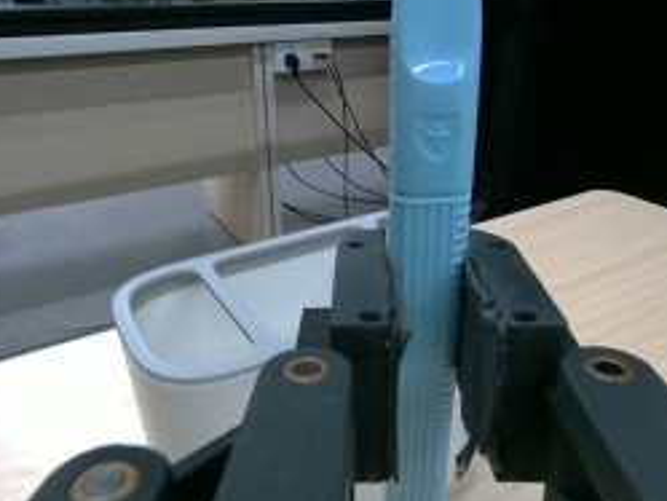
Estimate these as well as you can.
Input: Can you see whether point (237, 154) or the light blue toothbrush seen at (429, 116) is farther from the camera?
Output: Point (237, 154)
Input: Give an estimate of the distance between point (352, 73) and the light blue toothbrush seen at (429, 116). (Unit: millimeters)
Output: 1739 mm
Input: camera to point (196, 196) distance pls
(Unit: millimeters)
Output: 2486 mm
Input: For this photo, is point (352, 73) or point (100, 395) closer to the camera?
Output: Point (100, 395)
